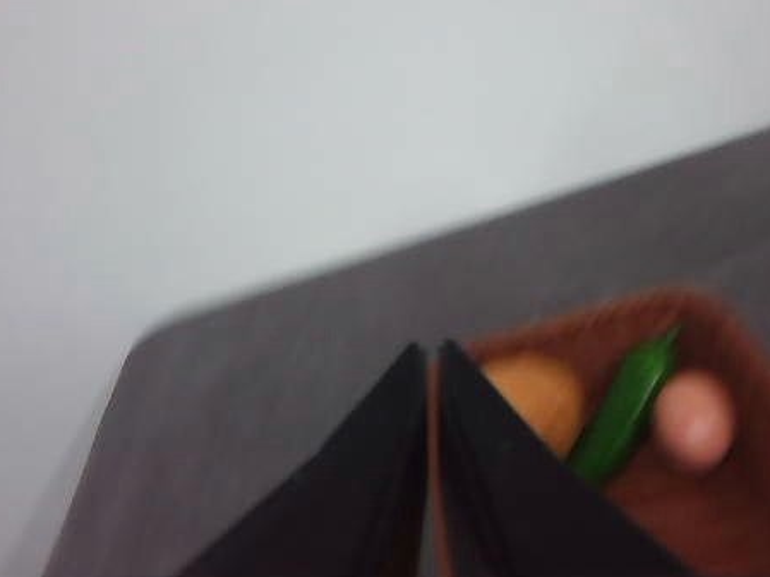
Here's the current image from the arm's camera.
- I need the width of the egg located at (691, 409).
[1] 2.7 inches
[2] 1.7 inches
[3] 4.3 inches
- [2] 1.7 inches
